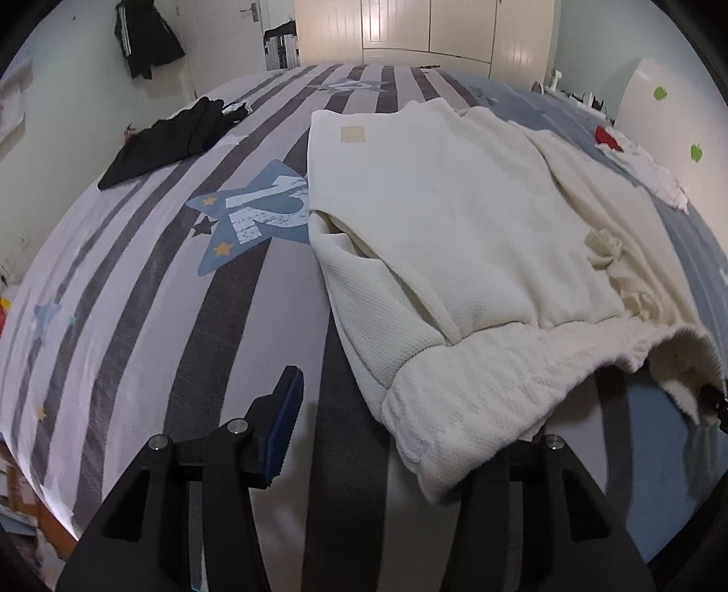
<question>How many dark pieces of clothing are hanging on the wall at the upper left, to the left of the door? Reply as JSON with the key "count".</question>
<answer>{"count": 1}</answer>
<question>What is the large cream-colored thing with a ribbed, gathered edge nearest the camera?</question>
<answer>A knit sweatshirt</answer>
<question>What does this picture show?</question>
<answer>A cream long-sleeved top lies spread on a bed with a striped, star-patterned sheet, with black gripper parts in the foreground.</answer>
<question>What's the distance to the surface at (119, 255) from the camera position in m?</question>
<answer>0.226</answer>
<question>Between the surface at (418, 206) and the black garment at pixel (168, 141), which is nearer the lens?</question>
<answer>surface at (418, 206)</answer>
